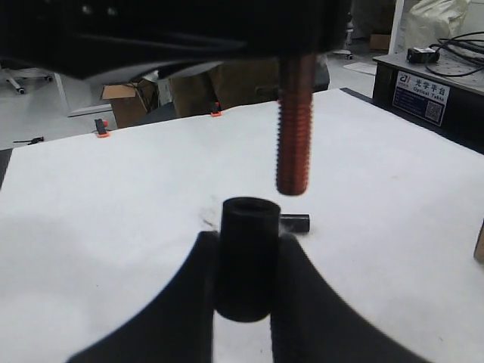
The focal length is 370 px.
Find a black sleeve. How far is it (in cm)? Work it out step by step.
Position in the image: (247, 258)
Endpoints: (241, 322), (253, 197)
Apparent span = √((253 - 241)² + (322 - 197)²) = 126 px
Real span ≈ 3.6 cm
Depth = focal length · real span / apparent span = 370 · 3.6 / 126 = 10.6 cm
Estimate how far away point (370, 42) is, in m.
4.021
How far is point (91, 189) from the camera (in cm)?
46.9
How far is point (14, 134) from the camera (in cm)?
243.2
